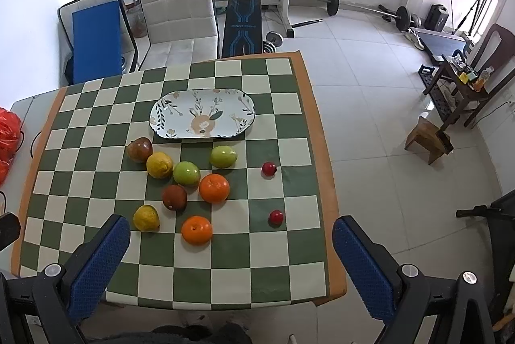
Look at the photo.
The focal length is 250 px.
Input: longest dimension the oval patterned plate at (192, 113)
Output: 27.3 cm
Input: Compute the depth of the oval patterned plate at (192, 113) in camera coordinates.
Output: 64.7 cm
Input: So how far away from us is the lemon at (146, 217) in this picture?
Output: 47.2 cm
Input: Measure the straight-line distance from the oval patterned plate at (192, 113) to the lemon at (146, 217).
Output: 29.8 cm
